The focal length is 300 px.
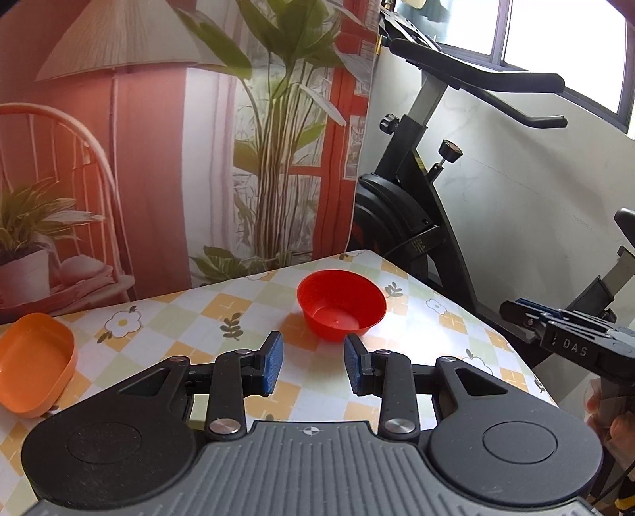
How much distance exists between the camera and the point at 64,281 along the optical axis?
38.7cm

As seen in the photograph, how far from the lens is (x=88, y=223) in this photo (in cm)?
37.5

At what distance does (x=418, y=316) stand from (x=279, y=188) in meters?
0.357

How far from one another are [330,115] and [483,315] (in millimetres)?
589

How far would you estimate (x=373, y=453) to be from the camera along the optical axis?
0.051 metres

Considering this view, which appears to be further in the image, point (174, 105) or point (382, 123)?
point (382, 123)

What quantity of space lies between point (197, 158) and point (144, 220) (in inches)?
5.46

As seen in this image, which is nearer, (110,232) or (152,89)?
(152,89)

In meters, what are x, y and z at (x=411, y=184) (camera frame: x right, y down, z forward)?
(0.251, -0.210, 0.695)

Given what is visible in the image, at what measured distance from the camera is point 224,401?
7.0 centimetres

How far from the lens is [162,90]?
333mm

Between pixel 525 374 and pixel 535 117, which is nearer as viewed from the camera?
pixel 525 374

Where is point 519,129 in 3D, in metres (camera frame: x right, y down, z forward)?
(0.608, -0.406, 0.639)

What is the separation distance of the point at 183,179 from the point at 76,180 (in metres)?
0.185

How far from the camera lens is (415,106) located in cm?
60.8

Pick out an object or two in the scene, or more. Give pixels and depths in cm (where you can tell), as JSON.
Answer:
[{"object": "printed backdrop", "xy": [159, 159], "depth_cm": 39.9}, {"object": "exercise bike", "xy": [413, 222], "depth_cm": 70.3}, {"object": "orange dish", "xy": [34, 363]}, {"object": "checkered table", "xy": [199, 318], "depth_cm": 39.0}, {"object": "small red bowl", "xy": [341, 310], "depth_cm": 43.2}]

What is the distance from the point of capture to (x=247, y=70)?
1.307 feet

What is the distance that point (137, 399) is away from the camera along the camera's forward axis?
63mm
